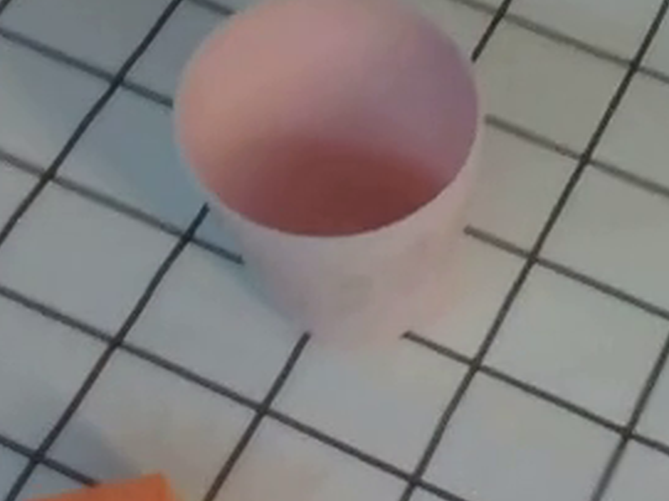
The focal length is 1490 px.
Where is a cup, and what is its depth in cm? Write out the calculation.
Pixel: (327, 104)
Edges: (259, 6), (441, 297)
Size in the image = √((441 − 259)² + (297 − 6)²) = 343 px
Actual size ≈ 9.2 cm
Depth = focal length × actual size / size in the image = 1490 × 9.2 / 343 = 40.0 cm
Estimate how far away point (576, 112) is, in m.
0.466
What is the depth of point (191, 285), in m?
0.435
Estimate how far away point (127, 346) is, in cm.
42.7
